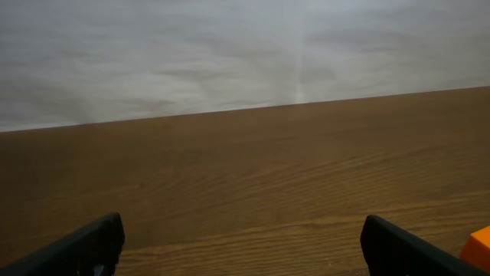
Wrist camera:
How far sideways must you move the gripper to be aligned with the orange cube at 478,245?
A) 19.8 cm left
B) 19.8 cm right

B

depth of the orange cube at 478,245
A) 94.2 cm
B) 21.1 cm
C) 44.6 cm
D) 199.2 cm

B

Report the orange cube at 478,245's offset above or below the gripper's aim line in the gripper's own frame.
A) 10.1 cm up
B) 10.1 cm down

B

